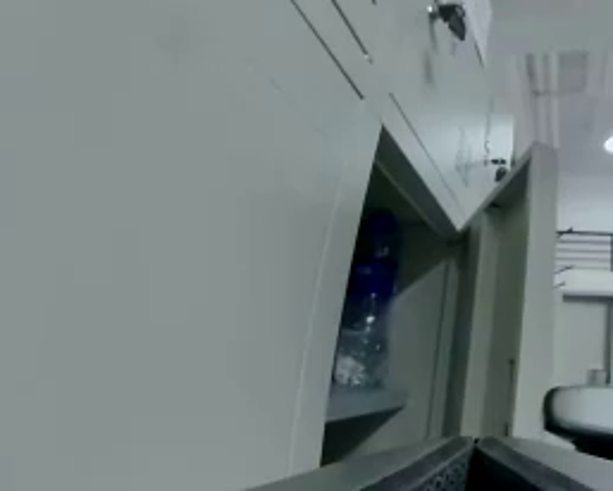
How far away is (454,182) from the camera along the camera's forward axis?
0.406 metres

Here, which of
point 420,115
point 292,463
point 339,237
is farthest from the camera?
point 420,115

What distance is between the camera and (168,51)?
0.438 ft

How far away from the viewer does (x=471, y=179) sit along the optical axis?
0.470 meters

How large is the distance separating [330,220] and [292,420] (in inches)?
4.43

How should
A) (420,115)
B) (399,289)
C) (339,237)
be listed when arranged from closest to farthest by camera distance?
(339,237) → (420,115) → (399,289)

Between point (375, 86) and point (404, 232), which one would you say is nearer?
point (375, 86)

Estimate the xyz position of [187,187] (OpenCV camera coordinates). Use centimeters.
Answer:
(-4.5, -2.2, 14.5)

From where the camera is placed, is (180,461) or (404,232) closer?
(180,461)

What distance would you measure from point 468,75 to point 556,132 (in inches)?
214.30

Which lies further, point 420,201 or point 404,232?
point 404,232

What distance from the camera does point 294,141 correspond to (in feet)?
0.624

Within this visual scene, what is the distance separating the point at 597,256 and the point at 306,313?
6506 mm

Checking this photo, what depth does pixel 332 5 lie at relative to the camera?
0.672ft

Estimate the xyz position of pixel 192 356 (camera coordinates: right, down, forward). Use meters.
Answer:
(-0.046, 0.041, 0.146)

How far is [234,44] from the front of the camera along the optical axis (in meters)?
0.156

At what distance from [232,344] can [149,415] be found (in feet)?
0.147

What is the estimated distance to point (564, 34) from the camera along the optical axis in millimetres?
1222

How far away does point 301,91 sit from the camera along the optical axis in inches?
7.55

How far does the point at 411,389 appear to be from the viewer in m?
0.434

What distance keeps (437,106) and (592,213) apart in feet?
20.451

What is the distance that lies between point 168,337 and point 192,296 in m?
0.017

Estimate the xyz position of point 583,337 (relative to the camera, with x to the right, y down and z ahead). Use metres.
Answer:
(0.493, 0.173, 0.518)
